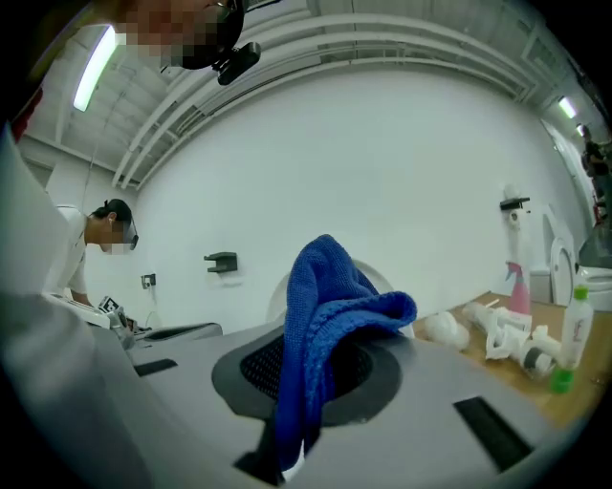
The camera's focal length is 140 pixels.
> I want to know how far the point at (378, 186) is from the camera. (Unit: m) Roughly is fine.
0.65
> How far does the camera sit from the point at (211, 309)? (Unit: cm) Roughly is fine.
79
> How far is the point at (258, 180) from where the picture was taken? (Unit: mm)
825
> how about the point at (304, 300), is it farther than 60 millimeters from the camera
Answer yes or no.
yes
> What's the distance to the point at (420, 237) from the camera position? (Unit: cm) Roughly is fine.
57
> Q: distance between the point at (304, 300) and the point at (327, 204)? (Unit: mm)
666
